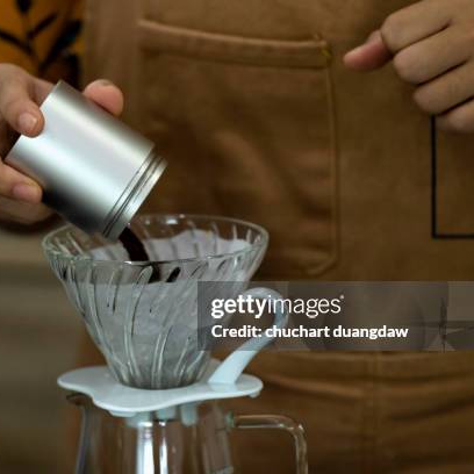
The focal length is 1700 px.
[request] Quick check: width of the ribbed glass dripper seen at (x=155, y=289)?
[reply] 4.0 inches
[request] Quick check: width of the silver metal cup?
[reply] 2.2 inches
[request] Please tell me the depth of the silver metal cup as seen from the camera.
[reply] 33.2 inches
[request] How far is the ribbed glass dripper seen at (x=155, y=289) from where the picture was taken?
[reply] 33.0 inches
